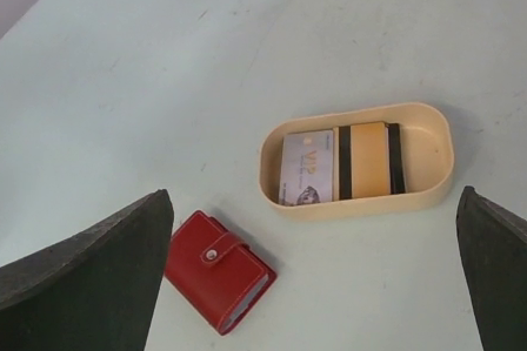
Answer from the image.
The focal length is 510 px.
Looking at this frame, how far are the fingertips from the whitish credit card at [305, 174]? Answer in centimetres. 35.8cm
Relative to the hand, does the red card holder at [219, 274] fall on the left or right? left
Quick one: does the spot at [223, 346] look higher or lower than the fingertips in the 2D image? lower
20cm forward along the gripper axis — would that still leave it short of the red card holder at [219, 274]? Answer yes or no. no
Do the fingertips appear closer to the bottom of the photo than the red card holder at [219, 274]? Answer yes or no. no
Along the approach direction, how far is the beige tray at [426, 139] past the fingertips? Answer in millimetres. 247mm
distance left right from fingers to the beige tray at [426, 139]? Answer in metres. 0.112m to the right
